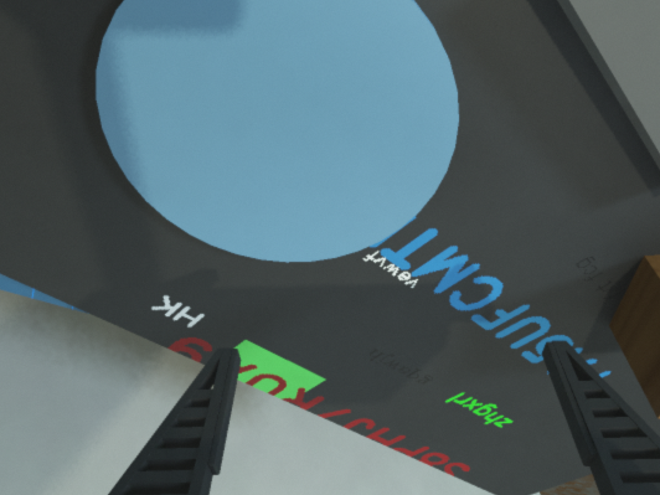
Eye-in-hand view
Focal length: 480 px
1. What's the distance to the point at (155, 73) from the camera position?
12.0 cm
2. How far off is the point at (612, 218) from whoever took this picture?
15.4 cm
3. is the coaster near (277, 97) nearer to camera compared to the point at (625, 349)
yes
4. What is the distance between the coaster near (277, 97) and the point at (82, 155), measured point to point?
6.2 cm
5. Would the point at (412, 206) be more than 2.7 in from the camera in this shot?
yes
